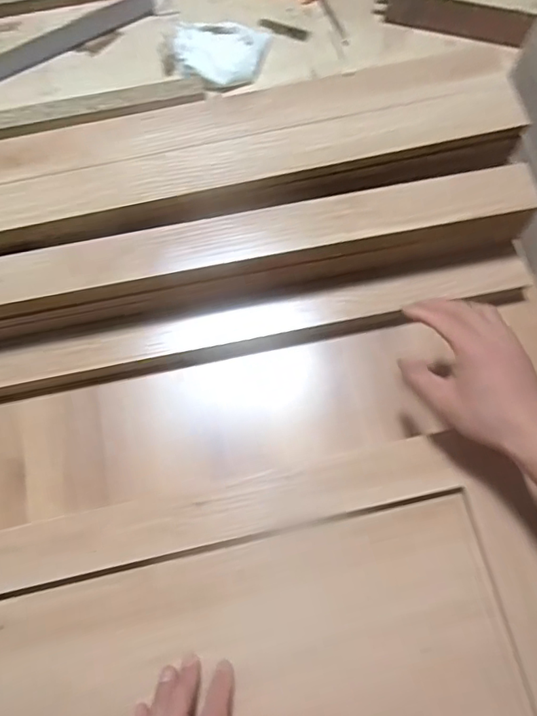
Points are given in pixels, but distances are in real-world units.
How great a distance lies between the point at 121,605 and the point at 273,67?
2.220 ft

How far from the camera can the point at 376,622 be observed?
1.507ft

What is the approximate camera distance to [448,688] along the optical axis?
0.44 meters

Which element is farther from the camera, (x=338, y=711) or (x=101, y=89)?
(x=101, y=89)

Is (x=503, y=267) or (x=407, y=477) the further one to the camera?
(x=503, y=267)

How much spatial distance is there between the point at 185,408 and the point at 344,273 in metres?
0.25

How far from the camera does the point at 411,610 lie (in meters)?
0.46

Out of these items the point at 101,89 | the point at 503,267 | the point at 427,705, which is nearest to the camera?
the point at 427,705

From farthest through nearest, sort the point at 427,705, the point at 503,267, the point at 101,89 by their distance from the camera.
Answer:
the point at 101,89 → the point at 503,267 → the point at 427,705

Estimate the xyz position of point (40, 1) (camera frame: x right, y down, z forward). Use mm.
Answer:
(-325, -508, 726)

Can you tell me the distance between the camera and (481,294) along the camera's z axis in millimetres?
603

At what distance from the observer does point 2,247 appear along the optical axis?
485 millimetres

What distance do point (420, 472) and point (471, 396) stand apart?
11.1 cm

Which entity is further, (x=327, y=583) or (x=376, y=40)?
(x=376, y=40)

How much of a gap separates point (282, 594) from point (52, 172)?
0.46 meters

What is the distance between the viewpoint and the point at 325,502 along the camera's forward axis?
48.9 centimetres

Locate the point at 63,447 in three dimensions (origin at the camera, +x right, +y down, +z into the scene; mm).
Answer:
(-227, 100, 565)

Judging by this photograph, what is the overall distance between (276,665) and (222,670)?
0.05 m

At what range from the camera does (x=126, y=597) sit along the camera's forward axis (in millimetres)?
463

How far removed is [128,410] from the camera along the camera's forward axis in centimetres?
57.4

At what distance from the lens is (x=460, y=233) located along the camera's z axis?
0.57 m

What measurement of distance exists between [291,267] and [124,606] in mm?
404

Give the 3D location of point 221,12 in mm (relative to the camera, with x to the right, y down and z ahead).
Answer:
(-69, -503, 741)
